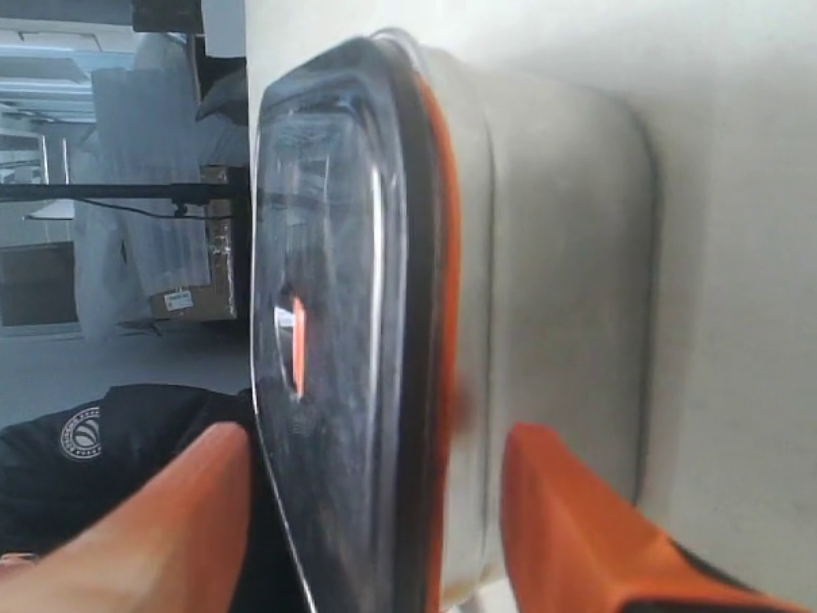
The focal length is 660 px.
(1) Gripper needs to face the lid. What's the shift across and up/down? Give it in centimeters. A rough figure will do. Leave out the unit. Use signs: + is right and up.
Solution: (-1, 3)
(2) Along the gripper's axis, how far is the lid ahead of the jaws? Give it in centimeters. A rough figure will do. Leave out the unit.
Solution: 4
